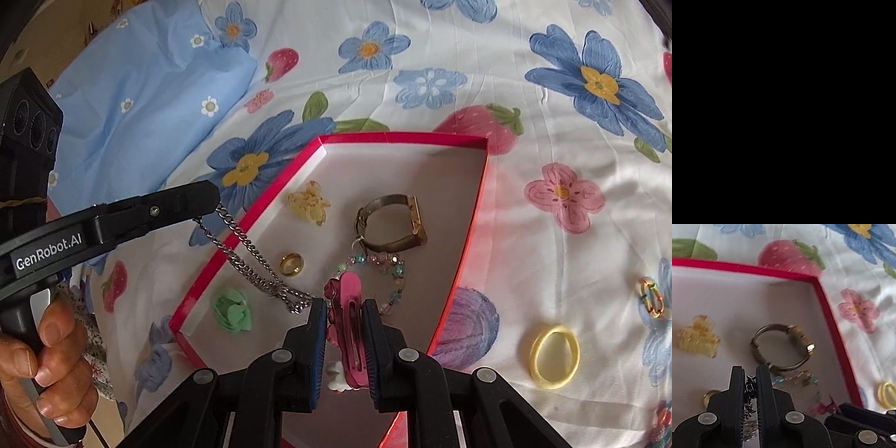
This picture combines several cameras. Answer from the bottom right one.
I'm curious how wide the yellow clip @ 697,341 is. 1.6 in.
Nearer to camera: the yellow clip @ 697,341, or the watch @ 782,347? The yellow clip.
